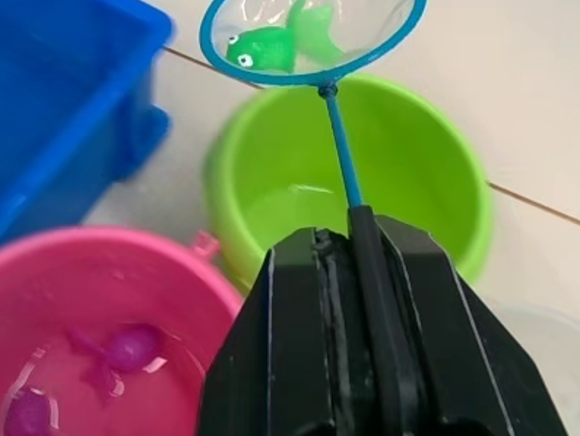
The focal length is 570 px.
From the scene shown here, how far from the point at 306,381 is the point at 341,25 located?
15.3 centimetres

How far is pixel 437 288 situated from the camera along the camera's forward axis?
0.222 ft

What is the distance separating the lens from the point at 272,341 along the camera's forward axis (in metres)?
0.063

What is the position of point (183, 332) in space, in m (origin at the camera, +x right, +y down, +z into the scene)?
(-0.043, 0.046, 0.232)

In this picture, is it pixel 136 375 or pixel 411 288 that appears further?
pixel 136 375

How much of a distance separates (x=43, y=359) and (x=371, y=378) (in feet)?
0.680

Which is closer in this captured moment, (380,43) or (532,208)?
(380,43)

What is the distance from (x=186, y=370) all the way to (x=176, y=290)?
0.052m

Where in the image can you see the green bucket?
(408,171)

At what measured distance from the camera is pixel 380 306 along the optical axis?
0.067 m

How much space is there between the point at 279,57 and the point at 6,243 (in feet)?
0.387

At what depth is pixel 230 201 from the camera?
0.230 meters

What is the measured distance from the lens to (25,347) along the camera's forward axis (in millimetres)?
222

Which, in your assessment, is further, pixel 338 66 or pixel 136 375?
pixel 136 375

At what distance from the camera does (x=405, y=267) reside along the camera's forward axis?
0.072 metres

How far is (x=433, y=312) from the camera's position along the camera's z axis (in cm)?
6.5

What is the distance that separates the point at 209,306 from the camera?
199 millimetres

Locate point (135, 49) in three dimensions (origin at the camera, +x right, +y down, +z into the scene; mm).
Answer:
(-72, -79, 267)
